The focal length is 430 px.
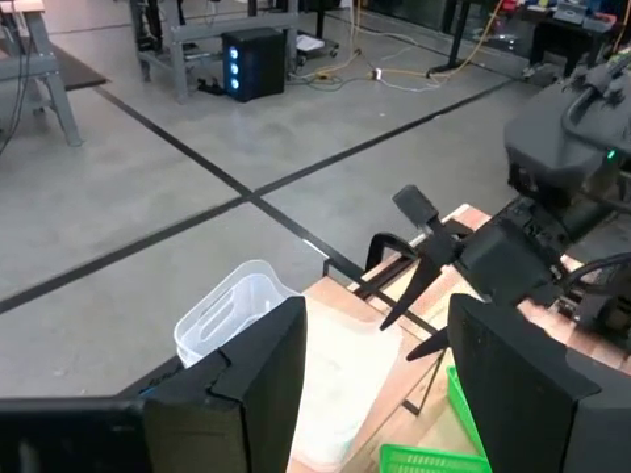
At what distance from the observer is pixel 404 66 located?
4819 mm

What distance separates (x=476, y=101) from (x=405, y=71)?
943mm

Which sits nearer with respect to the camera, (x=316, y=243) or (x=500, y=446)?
(x=500, y=446)

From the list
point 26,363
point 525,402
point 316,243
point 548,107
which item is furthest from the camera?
point 316,243

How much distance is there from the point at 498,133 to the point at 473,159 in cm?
65.4

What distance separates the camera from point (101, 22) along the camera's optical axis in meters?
5.01

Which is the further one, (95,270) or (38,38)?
(38,38)

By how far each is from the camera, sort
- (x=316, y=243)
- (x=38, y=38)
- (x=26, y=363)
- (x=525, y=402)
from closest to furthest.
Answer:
(x=525, y=402) < (x=26, y=363) < (x=316, y=243) < (x=38, y=38)

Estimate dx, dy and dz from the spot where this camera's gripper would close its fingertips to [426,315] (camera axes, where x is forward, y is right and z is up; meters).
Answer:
(0.664, 0.189, -0.126)

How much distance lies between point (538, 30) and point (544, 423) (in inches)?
209.29

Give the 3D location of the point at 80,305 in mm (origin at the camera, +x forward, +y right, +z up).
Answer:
(1817, -977, -289)

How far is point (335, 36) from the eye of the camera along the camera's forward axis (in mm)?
5483

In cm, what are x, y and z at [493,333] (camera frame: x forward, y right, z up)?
(7.9, 3.4, -1.9)

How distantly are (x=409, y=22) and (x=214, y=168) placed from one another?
188.85 inches

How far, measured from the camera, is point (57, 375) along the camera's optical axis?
1562 millimetres

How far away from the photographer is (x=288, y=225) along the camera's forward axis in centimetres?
236.3

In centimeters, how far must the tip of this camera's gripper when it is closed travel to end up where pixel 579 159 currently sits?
20.8

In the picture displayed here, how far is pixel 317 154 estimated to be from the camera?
3021 millimetres

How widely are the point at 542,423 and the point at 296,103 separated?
384.3 cm

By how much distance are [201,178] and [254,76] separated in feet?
4.41

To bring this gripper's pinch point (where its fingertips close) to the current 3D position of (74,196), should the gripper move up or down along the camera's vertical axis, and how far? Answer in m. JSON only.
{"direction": "up", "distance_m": 0.242}

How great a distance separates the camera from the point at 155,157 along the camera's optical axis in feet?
9.26

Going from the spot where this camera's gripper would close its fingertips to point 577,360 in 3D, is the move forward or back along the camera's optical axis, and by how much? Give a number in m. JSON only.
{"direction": "back", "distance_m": 0.042}

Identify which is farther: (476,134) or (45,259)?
(476,134)

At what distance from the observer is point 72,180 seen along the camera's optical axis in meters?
2.54

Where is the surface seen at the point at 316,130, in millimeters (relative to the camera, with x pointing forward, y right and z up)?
(3329, 10, 823)

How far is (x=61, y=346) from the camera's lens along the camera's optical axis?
1657 millimetres
